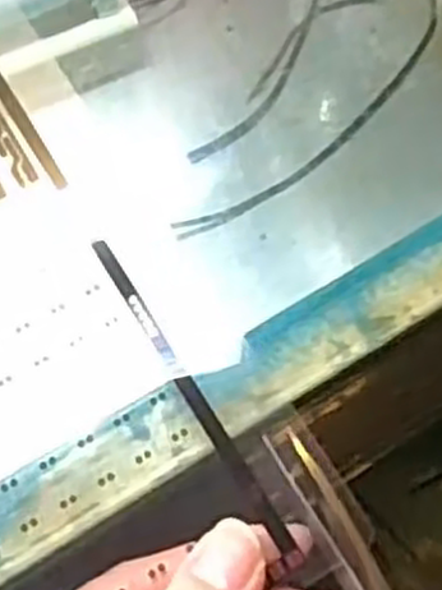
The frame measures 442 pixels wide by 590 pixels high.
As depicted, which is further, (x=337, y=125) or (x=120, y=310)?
(x=337, y=125)

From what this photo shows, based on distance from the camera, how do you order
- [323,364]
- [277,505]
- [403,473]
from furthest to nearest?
1. [403,473]
2. [323,364]
3. [277,505]

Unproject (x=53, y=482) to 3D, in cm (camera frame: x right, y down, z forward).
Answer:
(-4.2, 4.6, 24.4)

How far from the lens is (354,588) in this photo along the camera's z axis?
0.23m

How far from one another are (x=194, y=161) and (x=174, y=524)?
10.32 inches

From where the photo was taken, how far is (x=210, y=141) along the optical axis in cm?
47.7

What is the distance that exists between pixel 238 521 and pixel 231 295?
213 millimetres

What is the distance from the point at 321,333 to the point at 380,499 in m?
0.76

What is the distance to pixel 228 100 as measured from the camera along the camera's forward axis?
492 millimetres

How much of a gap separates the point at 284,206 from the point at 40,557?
0.863 ft

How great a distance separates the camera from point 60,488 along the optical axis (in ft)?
0.80

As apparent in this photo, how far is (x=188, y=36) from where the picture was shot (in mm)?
509

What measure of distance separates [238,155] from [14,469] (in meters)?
0.27

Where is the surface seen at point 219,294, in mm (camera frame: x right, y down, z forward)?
(-1, -1, 434)

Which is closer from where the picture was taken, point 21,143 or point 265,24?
point 21,143

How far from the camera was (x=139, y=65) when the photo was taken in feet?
1.61

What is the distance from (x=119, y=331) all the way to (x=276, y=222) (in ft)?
0.71

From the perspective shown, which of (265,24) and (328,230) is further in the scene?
(265,24)

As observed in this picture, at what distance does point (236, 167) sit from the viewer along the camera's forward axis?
0.47m

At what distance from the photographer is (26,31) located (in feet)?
1.49

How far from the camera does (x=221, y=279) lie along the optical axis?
0.44 m

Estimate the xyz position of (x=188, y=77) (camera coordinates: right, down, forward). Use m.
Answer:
(-0.017, -0.115, 0.495)

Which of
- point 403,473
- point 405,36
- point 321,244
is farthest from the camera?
point 403,473
